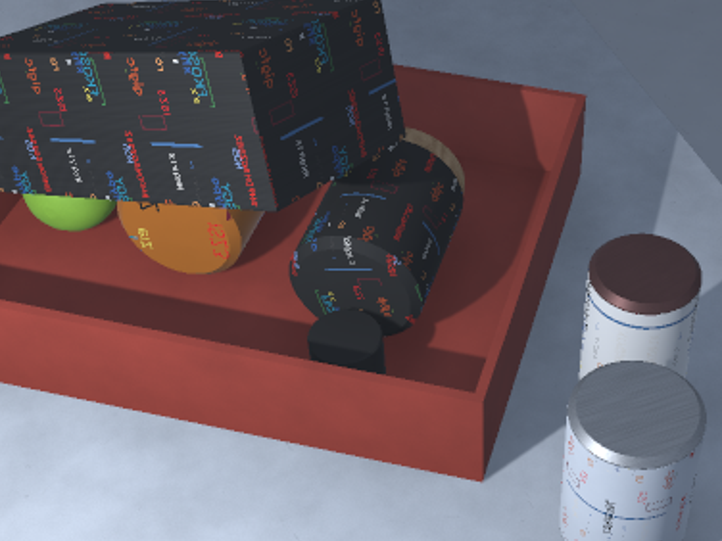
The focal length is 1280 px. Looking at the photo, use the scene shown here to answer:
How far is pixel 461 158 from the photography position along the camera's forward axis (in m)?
0.986

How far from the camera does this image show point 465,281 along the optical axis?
2.918ft

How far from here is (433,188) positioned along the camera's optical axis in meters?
0.845

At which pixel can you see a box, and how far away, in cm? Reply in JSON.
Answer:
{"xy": [185, 100], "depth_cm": 72.5}

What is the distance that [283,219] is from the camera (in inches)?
37.29

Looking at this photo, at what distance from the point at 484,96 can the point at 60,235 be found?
0.322 m

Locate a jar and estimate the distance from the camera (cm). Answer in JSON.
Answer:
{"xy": [381, 235], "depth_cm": 80.1}

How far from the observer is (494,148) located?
97.1 centimetres

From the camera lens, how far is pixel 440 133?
0.979m

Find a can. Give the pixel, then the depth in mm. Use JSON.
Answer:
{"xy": [640, 304], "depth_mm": 700}

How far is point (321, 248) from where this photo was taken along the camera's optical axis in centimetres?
80.5

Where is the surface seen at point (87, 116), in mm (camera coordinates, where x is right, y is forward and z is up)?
(-159, 778, 91)

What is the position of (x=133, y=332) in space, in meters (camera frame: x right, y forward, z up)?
(-0.133, 0.775, -0.037)

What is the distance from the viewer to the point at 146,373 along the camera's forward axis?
0.798m

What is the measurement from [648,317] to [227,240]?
0.991 ft
